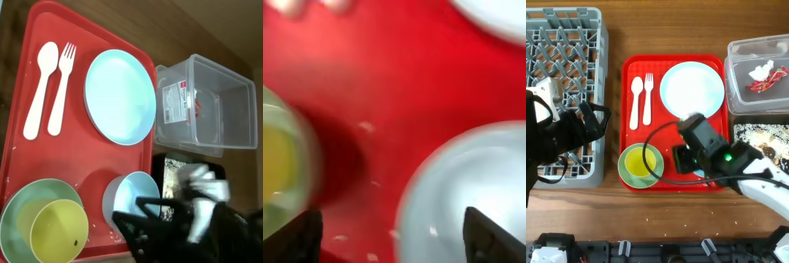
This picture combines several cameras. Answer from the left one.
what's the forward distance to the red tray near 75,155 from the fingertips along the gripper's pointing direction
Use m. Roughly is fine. 0.27 m
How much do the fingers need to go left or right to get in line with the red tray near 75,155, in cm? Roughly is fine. left by 4 cm
